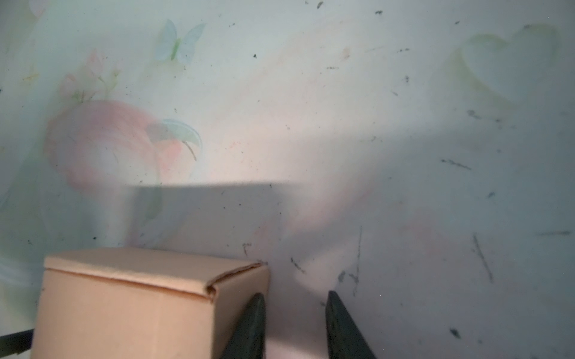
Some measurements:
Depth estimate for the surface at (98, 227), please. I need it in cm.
15.5 centimetres.
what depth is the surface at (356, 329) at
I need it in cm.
7.1 centimetres.
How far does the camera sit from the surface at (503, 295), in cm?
8.0 centimetres.
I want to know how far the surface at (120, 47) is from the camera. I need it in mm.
174 millimetres.
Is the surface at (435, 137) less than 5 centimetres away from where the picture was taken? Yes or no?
No.
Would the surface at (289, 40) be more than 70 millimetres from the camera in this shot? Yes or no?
Yes.
